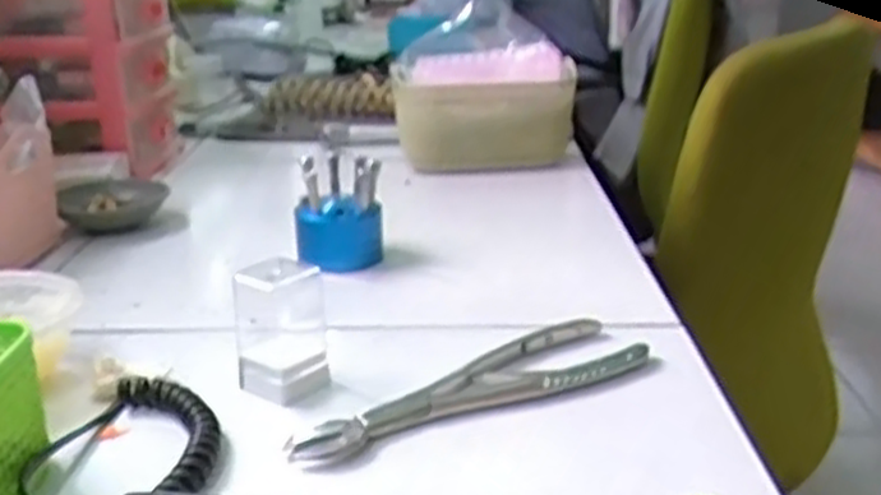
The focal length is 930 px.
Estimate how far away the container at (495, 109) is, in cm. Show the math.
Endpoints: (396, 120), (571, 113)
Real span ≈ 16.8 cm
Apparent span = sqrt((571 - 396)^2 + (120 - 113)^2) = 175 px
Depth = focal length * real span / apparent span = 930 * 16.8 / 175 = 89.3 cm
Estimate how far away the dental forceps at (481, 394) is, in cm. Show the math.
Endpoints: (287, 453), (648, 344)
Real span ≈ 18.3 cm
Apparent span = sqrt((648 - 287)^2 + (453 - 344)^2) = 377 px
Depth = focal length * real span / apparent span = 930 * 18.3 / 377 = 45.1 cm
